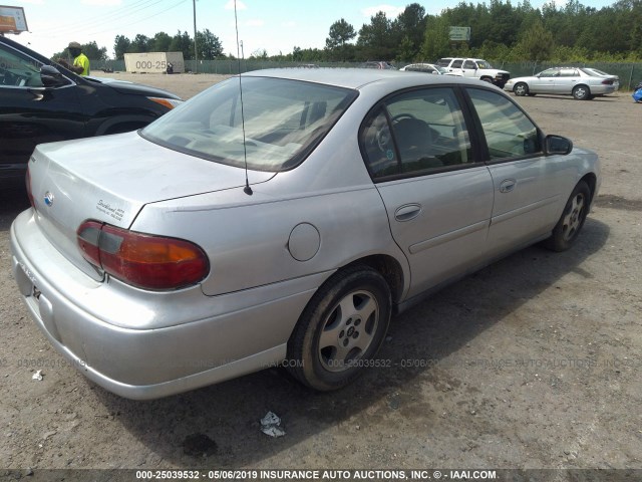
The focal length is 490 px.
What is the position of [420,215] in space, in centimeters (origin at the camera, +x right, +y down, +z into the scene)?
(54, -14, 269)

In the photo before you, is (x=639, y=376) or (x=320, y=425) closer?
(x=320, y=425)

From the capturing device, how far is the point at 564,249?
180 inches

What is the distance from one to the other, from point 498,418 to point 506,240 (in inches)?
57.8

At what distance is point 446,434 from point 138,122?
14.6 feet

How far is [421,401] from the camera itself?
8.41ft

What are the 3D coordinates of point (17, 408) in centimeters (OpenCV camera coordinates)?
(-148, 82, 241)

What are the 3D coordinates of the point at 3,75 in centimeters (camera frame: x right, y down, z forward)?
(-299, -156, 466)

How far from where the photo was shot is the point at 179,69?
71.8 meters

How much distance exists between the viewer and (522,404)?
258cm

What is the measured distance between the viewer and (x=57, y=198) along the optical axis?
227 cm

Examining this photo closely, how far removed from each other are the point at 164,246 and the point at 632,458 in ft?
7.41

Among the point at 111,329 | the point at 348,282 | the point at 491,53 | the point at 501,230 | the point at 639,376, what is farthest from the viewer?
the point at 491,53

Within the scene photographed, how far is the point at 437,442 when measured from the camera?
2.29m

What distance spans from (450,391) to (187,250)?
1.63 metres

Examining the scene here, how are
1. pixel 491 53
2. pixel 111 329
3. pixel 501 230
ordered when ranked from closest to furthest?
1. pixel 111 329
2. pixel 501 230
3. pixel 491 53

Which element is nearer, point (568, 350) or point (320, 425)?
point (320, 425)

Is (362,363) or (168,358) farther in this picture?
(362,363)

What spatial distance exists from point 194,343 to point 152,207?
547mm

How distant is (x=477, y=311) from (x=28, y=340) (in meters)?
2.91

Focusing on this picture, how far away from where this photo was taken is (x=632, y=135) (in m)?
12.2

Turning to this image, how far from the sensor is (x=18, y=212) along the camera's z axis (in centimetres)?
499

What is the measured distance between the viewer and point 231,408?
2.46 meters
